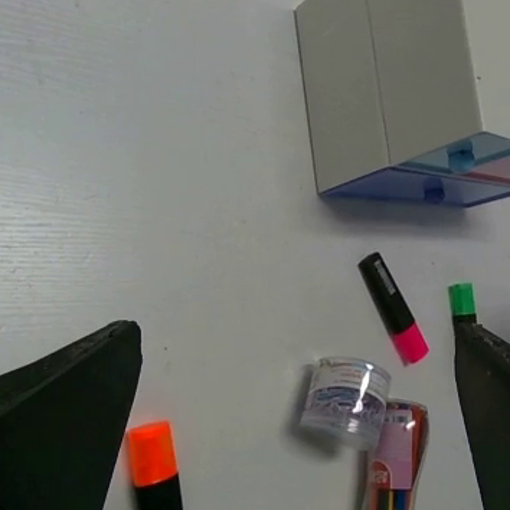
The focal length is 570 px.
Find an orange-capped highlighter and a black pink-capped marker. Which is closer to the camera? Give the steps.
Orange-capped highlighter: pixel (154, 467), depth ≈ 33.3 cm
Black pink-capped marker: pixel (398, 317), depth ≈ 50.5 cm
Compare the depths: 33.3 < 50.5
Answer: orange-capped highlighter
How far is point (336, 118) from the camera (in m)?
0.462
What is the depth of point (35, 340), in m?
0.314
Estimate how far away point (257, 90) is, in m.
0.455
